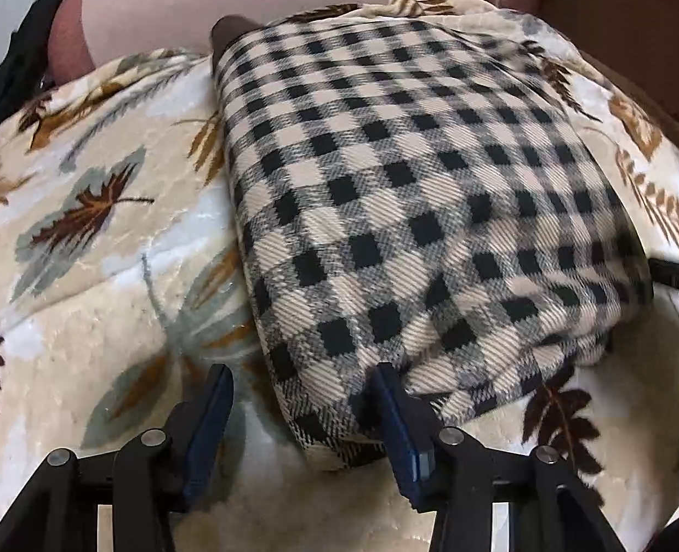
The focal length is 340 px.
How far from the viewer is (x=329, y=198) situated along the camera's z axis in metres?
0.141

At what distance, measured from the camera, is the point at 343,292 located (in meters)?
0.127

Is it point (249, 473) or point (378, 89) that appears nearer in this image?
point (249, 473)

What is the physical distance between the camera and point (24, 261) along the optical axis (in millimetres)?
192

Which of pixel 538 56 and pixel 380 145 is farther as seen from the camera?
pixel 538 56

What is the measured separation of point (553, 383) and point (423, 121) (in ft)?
0.497

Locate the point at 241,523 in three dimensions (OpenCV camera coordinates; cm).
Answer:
(-4.0, 10.9, 11.5)

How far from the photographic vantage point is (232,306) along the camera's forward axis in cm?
17.7

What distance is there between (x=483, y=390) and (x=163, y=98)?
0.415 metres

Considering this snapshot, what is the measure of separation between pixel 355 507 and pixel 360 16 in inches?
23.40

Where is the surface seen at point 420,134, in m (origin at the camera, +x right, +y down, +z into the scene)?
(0.041, -0.068, 0.152)

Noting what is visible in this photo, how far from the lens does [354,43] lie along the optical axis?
20.8cm

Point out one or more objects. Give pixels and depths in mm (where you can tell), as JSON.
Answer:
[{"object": "brown armrest", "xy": [645, 16]}, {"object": "leaf-print blanket", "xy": [47, 257], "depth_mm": 194}, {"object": "black-and-cream checked garment", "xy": [415, 203], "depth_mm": 136}]

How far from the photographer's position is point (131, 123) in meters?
0.294

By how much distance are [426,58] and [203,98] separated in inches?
9.38

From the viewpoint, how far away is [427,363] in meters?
0.123

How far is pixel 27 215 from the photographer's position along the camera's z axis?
22.4 centimetres
